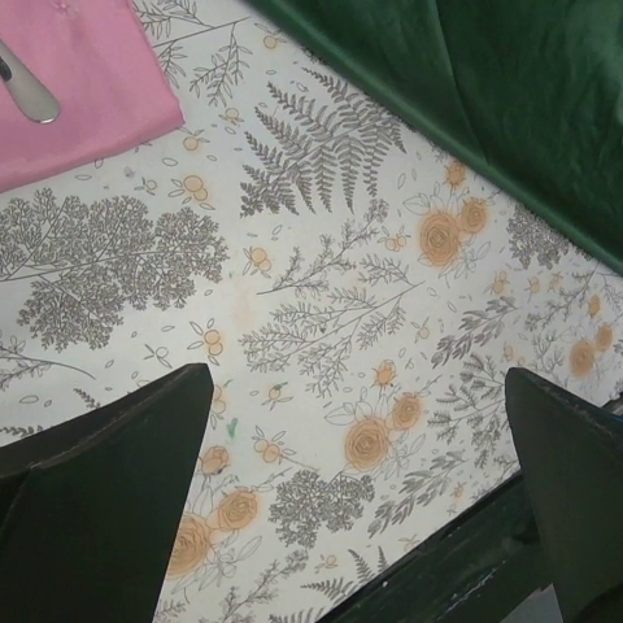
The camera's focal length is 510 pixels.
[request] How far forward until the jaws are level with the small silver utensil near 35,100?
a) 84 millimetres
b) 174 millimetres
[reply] b
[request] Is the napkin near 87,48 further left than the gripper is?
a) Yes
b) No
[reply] a
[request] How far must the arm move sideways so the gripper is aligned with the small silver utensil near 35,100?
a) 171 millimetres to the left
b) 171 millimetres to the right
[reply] a
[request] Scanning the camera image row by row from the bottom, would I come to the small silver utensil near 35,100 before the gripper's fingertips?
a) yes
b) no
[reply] b
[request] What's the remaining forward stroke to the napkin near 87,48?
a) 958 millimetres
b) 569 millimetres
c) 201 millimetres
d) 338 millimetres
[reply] c
